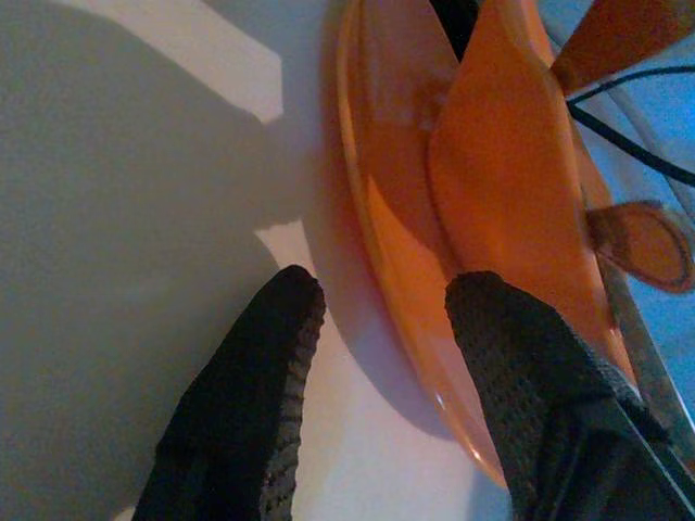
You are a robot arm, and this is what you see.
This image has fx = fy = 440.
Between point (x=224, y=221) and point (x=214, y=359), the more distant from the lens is point (x=224, y=221).
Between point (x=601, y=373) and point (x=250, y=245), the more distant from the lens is point (x=250, y=245).
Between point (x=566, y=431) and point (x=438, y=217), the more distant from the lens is point (x=438, y=217).
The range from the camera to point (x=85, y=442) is 68 mm.
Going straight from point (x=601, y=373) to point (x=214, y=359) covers 60 mm.
